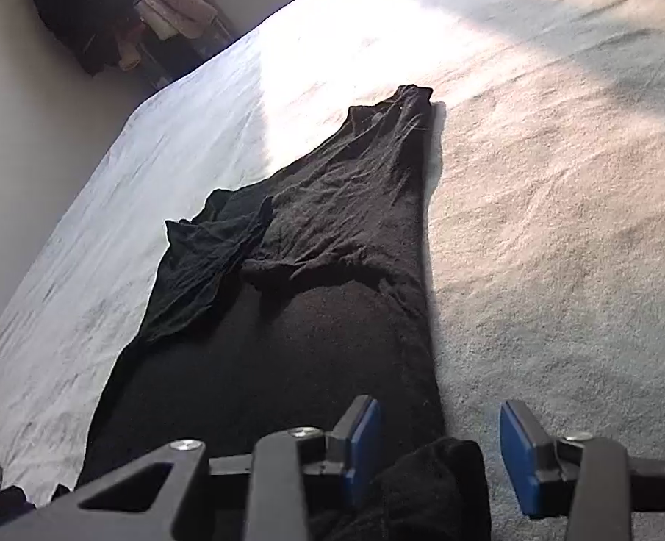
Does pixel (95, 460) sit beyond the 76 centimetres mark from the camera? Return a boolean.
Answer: false
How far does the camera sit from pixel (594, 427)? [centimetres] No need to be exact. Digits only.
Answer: 17
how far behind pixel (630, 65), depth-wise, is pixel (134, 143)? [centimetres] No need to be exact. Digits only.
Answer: 125
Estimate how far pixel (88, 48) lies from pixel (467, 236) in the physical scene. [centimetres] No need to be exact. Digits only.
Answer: 259
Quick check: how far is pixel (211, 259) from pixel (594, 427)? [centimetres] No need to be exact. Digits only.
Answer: 38
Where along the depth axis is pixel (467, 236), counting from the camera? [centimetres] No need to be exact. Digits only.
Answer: 29
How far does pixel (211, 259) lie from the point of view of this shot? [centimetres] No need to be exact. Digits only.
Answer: 49
